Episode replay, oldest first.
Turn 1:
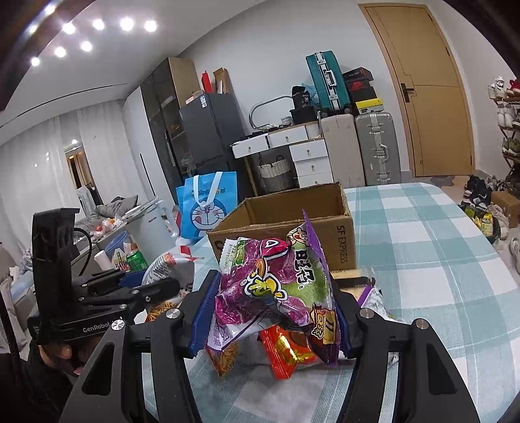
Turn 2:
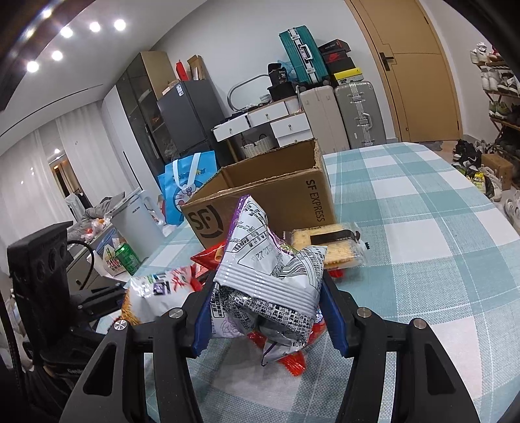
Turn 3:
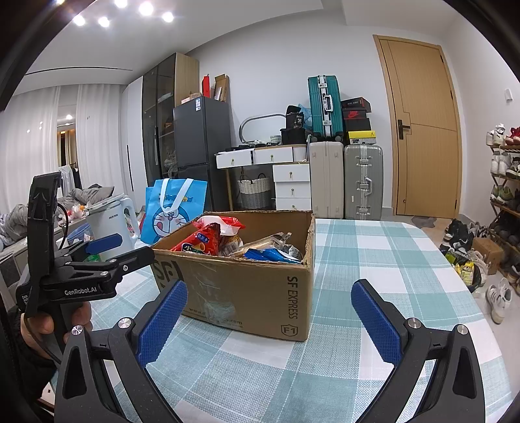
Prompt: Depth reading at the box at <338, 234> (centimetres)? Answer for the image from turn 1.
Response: 22.1 centimetres

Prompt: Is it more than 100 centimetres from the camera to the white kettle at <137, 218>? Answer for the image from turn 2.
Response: Nope

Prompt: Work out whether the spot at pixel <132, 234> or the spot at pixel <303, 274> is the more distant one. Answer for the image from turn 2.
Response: The spot at pixel <132, 234>

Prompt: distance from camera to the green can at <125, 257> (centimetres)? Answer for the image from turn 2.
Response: 56.3 centimetres

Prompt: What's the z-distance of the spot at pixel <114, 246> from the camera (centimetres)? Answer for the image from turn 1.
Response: 76.1 centimetres

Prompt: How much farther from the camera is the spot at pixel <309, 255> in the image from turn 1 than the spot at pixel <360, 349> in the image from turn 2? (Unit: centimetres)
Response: 5.2 centimetres

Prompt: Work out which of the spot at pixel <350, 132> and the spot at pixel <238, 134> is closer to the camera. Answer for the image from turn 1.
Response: The spot at pixel <350, 132>

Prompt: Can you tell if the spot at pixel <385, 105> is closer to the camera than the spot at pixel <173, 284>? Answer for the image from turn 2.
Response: Nope

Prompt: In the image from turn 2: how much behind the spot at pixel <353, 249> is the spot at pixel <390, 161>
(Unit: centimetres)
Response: 22.6 centimetres

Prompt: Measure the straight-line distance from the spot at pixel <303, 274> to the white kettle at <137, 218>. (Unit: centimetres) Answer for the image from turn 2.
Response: 74.6 centimetres

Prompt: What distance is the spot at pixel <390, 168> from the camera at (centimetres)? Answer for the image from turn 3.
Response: 201.2 centimetres

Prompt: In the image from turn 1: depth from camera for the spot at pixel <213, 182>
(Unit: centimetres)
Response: 74.8 centimetres

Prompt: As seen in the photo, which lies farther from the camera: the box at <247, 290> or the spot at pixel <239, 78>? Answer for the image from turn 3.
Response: The spot at pixel <239, 78>

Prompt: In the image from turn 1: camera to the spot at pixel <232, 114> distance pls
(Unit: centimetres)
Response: 244.6 centimetres

